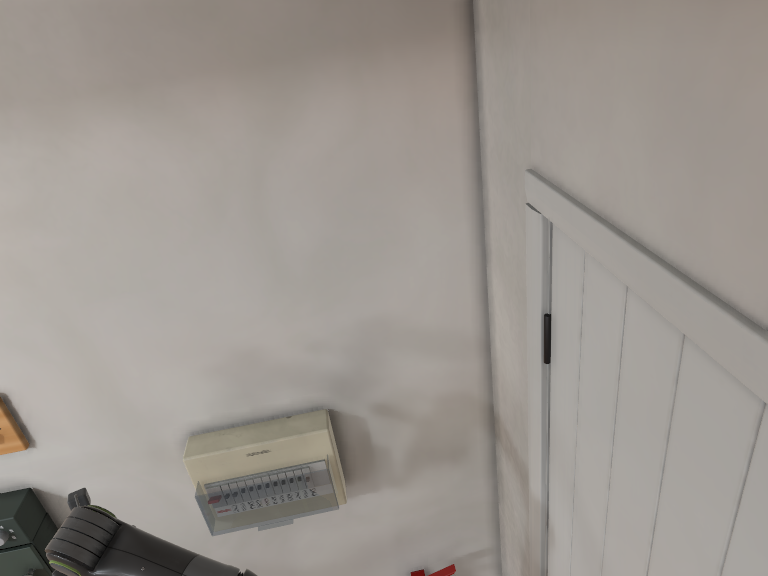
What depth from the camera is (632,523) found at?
2.225 ft

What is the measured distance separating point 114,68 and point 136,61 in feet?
0.121

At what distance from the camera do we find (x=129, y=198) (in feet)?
3.150

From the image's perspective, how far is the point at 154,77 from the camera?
2.880 ft

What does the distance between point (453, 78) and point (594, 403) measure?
58.9cm

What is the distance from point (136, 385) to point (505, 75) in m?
0.939

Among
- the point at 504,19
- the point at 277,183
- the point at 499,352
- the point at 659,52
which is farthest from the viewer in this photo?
the point at 499,352

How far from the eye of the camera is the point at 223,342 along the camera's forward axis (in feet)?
3.679

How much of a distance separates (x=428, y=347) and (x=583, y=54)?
0.745m

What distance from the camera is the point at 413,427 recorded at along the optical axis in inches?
51.27

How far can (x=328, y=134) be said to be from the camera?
3.143ft

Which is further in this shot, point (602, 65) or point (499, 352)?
point (499, 352)

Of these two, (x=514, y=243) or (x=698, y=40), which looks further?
(x=514, y=243)

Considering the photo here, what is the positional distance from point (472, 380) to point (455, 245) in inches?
13.83

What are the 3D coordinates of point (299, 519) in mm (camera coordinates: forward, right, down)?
(1391, -218, 598)

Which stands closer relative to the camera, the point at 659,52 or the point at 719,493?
the point at 659,52

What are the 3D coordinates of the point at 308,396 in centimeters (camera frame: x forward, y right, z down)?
(121.6, -17.0, 24.5)

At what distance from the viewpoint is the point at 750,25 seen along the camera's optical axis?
0.350 metres

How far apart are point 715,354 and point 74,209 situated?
0.987 meters

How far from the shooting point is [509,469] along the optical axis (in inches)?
49.86

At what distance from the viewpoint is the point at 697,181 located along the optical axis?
42.9 centimetres

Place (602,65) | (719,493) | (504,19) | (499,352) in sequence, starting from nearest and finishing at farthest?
(719,493), (602,65), (504,19), (499,352)

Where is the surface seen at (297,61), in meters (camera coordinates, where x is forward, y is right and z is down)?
(0.897, -0.144, -0.377)
